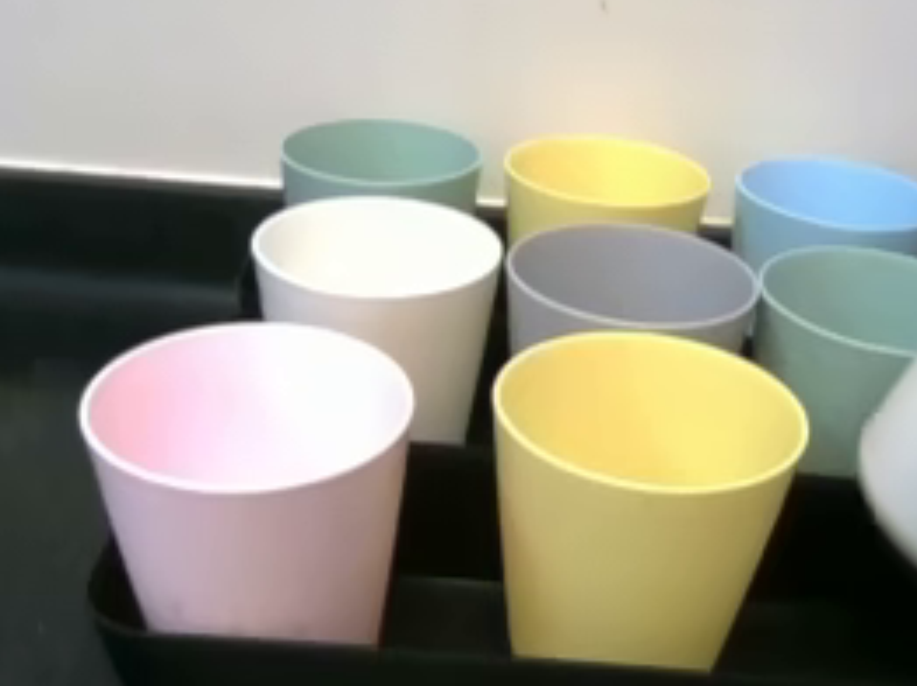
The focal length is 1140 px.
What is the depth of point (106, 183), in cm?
51.5
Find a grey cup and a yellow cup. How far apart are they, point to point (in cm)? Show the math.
Grey cup: pixel (652, 278), depth ≈ 37.8 cm
Yellow cup: pixel (652, 428), depth ≈ 31.5 cm
Difference across the image ≈ 5.4 cm
Depth difference = 37.8 − 31.5 = 6.3 cm
Straight-line distance = √(difference across the image² + depth difference²) = √(5.4² + 6.3²) = 8.3 cm
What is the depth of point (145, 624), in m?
0.286
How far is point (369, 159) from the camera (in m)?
0.459
